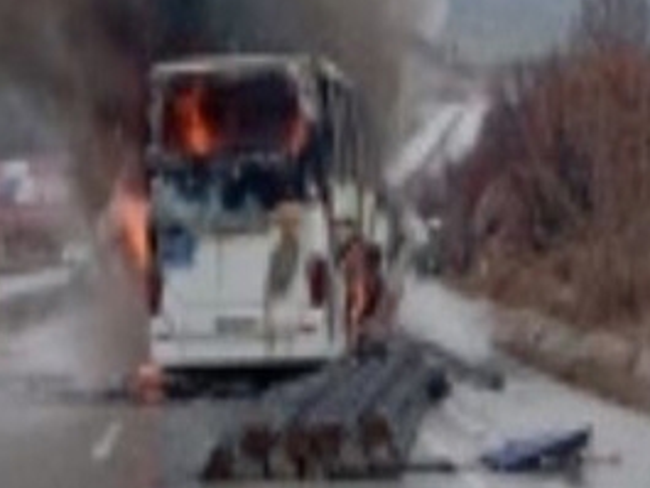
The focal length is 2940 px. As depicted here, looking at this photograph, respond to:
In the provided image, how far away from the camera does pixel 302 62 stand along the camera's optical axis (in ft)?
105

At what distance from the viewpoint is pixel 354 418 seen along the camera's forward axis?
22858 millimetres

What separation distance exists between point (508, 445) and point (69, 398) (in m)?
11.6

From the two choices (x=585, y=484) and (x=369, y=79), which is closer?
(x=585, y=484)

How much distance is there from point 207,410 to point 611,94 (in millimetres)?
33410

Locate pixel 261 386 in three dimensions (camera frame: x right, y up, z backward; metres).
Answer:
(-0.72, -1.62, -33.44)

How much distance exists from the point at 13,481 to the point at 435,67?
84.2 ft

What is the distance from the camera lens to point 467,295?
77.6m

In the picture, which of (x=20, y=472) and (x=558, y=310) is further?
(x=558, y=310)

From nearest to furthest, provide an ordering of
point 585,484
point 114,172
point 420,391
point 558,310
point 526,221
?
point 585,484 → point 420,391 → point 114,172 → point 558,310 → point 526,221

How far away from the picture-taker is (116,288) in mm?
37959

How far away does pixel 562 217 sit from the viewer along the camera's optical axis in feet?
222

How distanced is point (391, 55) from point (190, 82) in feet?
30.6

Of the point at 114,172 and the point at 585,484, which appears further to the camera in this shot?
the point at 114,172

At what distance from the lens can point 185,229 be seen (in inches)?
1256

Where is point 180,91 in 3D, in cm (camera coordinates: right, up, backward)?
(-158, 166, -3210)

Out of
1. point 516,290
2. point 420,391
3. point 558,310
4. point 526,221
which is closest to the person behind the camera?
point 420,391

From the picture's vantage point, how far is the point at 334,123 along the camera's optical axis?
108 ft

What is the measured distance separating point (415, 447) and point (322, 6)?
15.1 metres

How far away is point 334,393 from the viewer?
2551 centimetres

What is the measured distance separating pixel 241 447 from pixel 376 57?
18.9 m

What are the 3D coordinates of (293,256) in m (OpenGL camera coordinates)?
(-0.35, -0.13, -31.96)

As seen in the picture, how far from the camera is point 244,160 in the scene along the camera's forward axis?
3177 cm
